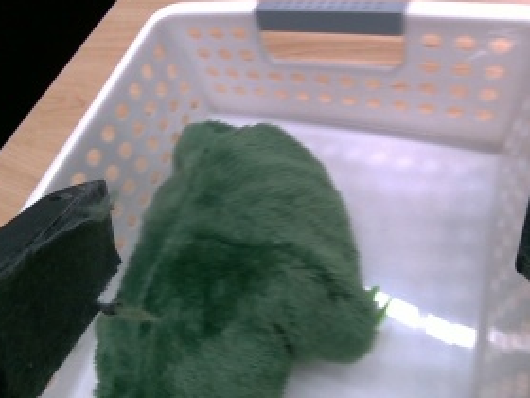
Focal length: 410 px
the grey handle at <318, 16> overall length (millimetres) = 75
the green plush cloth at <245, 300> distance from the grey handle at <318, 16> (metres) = 0.140
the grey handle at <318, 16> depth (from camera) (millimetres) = 206
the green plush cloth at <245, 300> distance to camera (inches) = 6.0
